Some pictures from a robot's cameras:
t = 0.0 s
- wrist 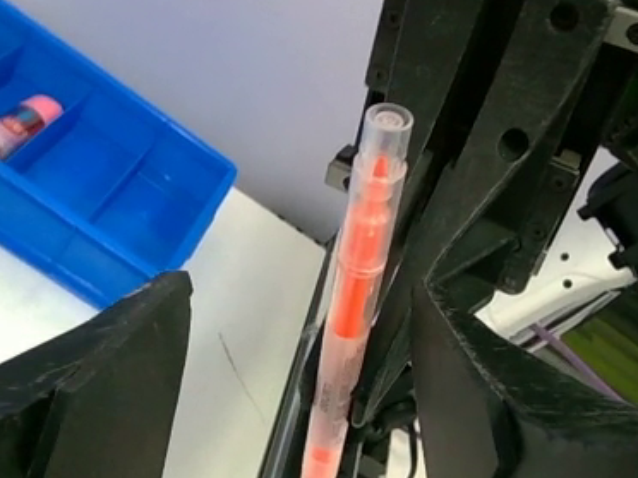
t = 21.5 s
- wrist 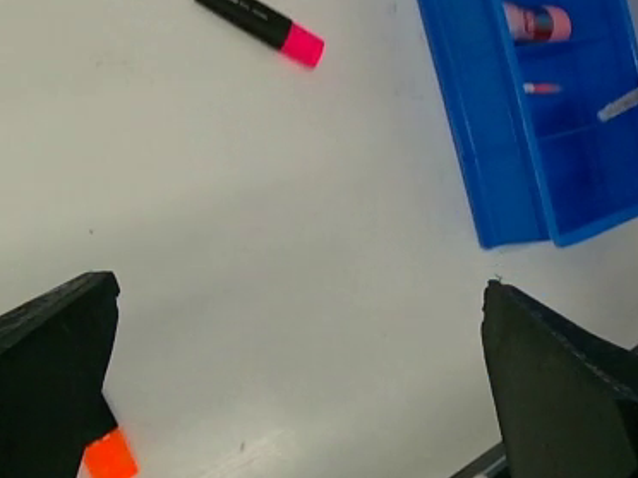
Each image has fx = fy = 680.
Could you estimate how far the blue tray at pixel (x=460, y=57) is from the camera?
22.9 in.
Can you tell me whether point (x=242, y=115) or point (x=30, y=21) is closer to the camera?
Point (x=30, y=21).
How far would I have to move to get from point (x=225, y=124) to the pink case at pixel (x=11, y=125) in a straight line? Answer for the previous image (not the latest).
11.0 in.
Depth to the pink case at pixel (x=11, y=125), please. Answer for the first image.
24.6 in.
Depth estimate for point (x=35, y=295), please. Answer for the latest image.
15.9 in.
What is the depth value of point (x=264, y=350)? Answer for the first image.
27.9 in.
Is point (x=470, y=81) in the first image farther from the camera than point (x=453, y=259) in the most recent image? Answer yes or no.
No.
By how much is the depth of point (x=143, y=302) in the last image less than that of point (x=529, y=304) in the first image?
4.2 in.
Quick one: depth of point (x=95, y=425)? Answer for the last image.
15.9 in.
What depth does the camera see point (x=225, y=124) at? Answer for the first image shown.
33.2 in.
